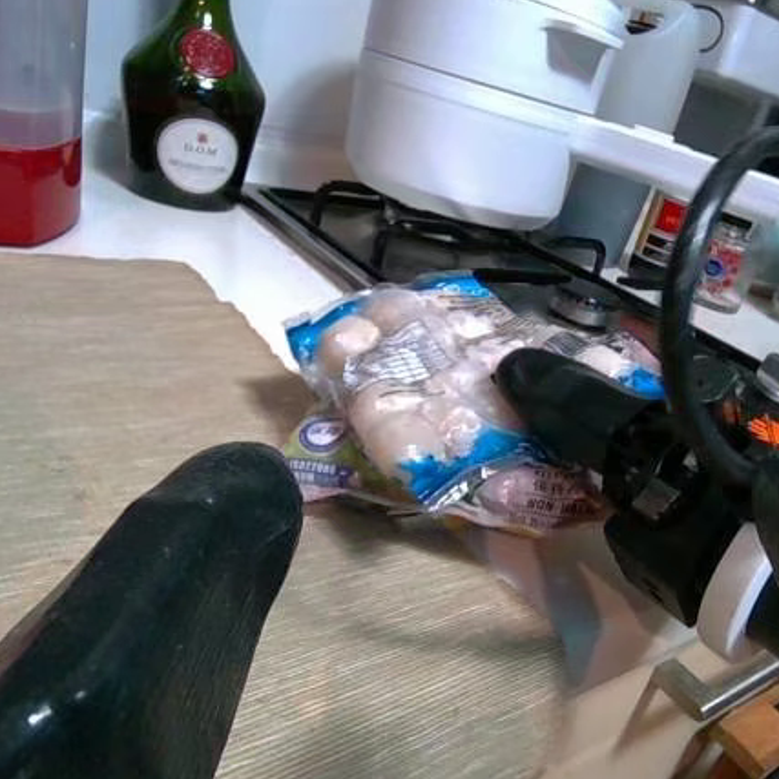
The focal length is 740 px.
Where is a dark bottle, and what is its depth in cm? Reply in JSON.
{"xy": [192, 93], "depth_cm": 51.3}
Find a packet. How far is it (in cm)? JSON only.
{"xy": [413, 389], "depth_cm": 23.6}
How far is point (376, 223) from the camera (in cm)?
60.0
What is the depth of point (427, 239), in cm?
57.9
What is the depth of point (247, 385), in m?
0.324
